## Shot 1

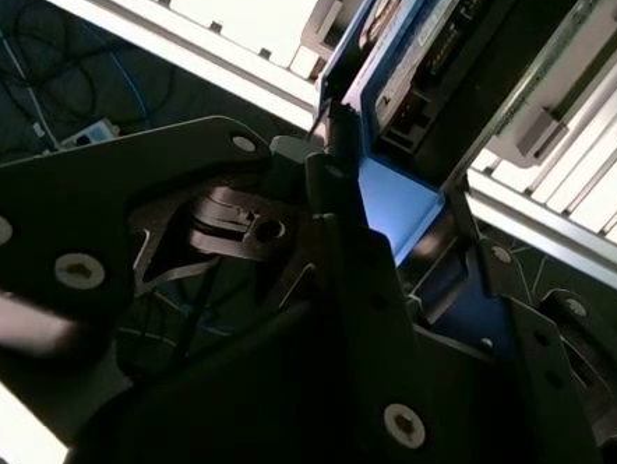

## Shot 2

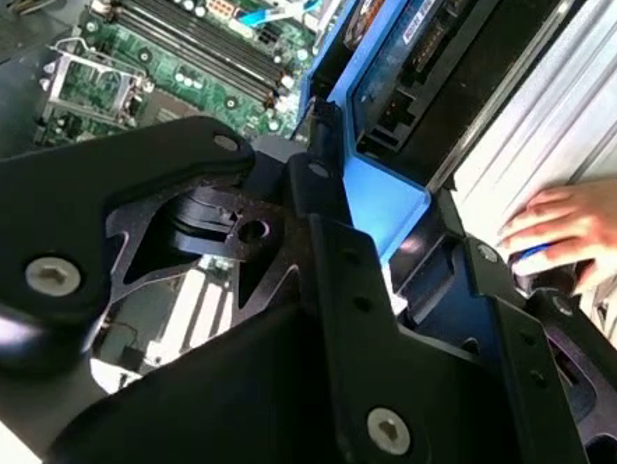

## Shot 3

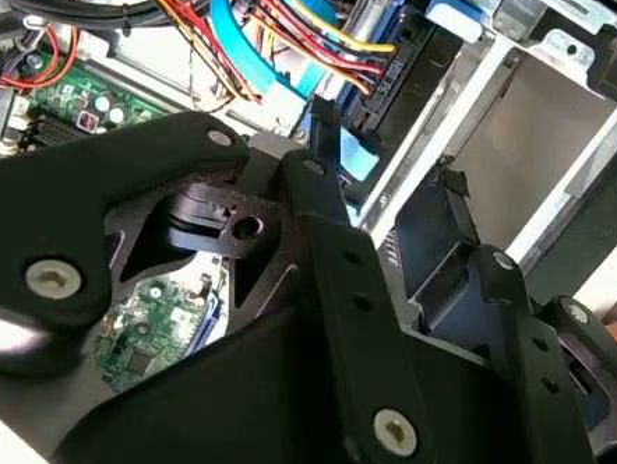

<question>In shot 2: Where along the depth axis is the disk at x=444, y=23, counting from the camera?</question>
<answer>Roughly 12.6 centimetres.</answer>
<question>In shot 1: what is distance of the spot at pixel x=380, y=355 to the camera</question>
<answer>Roughly 7.4 centimetres.</answer>
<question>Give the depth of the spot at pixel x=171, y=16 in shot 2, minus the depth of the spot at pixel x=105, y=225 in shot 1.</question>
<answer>33.8 centimetres.</answer>
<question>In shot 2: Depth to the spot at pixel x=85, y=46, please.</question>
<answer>Roughly 41.9 centimetres.</answer>
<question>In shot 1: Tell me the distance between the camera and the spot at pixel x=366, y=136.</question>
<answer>Roughly 13.7 centimetres.</answer>
